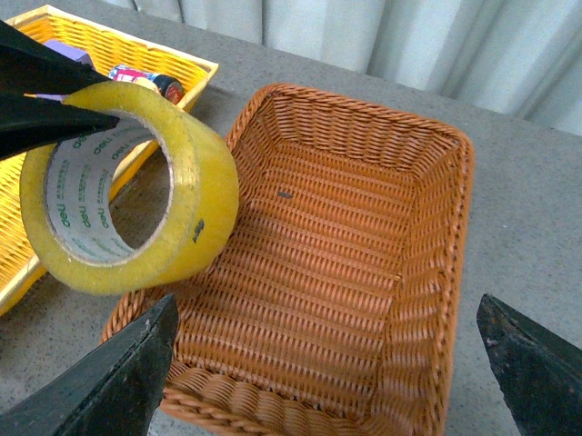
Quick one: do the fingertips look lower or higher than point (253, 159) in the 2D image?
Lower.

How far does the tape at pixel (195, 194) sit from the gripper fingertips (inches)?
Approximately 3.7in.

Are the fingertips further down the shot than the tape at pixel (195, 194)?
Yes.

